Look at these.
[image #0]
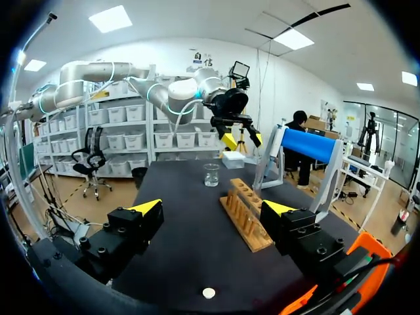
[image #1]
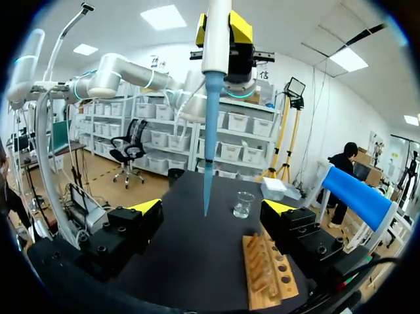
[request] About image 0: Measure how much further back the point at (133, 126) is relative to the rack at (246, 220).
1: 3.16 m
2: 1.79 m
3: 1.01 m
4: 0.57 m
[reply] 2: 1.79 m
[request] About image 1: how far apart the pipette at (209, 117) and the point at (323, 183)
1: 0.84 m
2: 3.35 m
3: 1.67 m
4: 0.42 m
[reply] 4: 0.42 m
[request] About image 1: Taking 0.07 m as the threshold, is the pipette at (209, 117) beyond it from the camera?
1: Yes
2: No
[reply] 1: Yes
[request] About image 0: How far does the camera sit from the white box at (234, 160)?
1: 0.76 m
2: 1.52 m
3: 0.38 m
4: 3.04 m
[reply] 1: 0.76 m
